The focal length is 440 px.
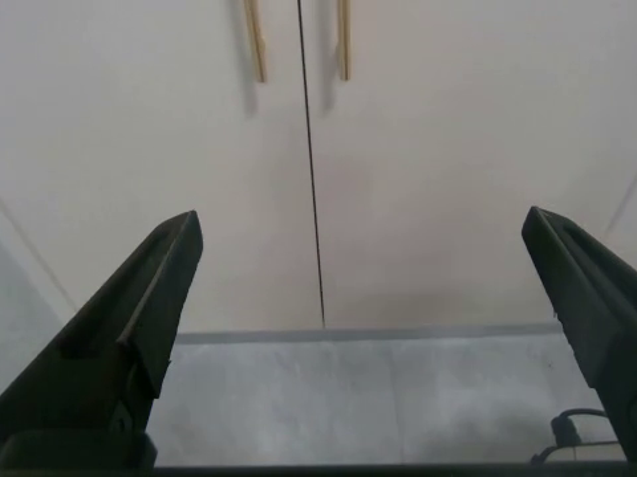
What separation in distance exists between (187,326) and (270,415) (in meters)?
0.23

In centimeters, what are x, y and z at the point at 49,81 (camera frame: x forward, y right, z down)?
(45.1, -27.6, -16.2)

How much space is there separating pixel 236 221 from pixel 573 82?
0.44m

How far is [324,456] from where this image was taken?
2.470 feet

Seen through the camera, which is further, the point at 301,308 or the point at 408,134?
the point at 301,308

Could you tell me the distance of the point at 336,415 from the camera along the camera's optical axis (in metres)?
0.80

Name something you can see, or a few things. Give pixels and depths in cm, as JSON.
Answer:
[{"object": "cabinet fronts", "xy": [442, 158], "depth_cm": 53.1}]

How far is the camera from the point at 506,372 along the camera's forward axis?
83.6cm

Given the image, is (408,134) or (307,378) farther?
(307,378)

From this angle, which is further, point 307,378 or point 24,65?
point 307,378

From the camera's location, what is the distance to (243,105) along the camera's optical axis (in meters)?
0.48

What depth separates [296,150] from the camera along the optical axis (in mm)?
521

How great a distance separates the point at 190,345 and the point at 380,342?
40.4cm

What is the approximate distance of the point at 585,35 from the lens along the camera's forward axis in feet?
1.40

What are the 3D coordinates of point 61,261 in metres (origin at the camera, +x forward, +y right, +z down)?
(0.640, -0.375, 0.034)

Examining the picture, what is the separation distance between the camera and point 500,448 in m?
0.74

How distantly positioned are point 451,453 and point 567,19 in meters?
0.68

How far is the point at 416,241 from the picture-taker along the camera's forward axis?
0.64 metres
